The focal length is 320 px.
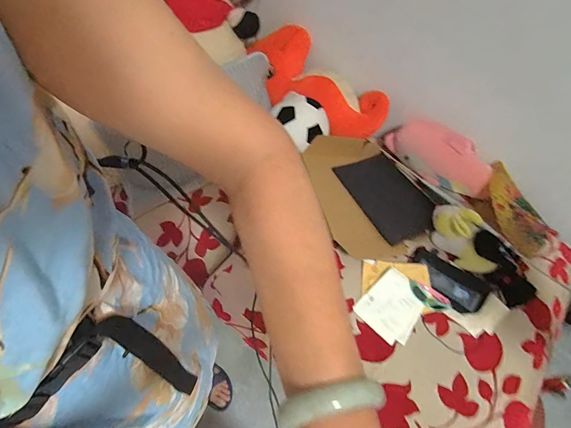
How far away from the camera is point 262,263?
0.241 m

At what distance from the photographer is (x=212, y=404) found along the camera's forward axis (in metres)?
1.163

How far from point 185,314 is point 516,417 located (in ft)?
2.821

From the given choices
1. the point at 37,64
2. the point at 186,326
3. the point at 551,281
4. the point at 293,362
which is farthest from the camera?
the point at 551,281

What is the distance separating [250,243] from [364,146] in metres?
0.976

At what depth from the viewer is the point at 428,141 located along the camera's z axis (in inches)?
42.91

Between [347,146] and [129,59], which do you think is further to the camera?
[347,146]

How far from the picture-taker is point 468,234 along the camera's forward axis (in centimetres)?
95.9

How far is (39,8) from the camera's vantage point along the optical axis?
0.491 ft

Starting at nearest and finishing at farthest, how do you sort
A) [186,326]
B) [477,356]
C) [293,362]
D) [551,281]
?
1. [293,362]
2. [186,326]
3. [477,356]
4. [551,281]

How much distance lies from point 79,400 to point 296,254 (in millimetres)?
294

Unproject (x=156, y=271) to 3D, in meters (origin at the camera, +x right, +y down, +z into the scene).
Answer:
(-0.180, 0.081, 0.452)

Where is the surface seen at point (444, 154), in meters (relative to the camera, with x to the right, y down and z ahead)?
(0.531, -0.199, 1.080)

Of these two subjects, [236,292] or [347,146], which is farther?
[347,146]

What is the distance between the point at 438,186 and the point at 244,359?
947 mm

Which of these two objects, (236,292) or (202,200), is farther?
(202,200)

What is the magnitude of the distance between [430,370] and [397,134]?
29.84 inches

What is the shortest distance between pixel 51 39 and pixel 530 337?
1179mm

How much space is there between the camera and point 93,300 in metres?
0.296

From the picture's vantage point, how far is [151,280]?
0.430 metres

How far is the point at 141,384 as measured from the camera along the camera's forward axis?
1.372 feet

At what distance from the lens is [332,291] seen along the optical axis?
22.4cm

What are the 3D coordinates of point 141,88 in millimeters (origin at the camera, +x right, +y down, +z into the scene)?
(-84, -73, 188)
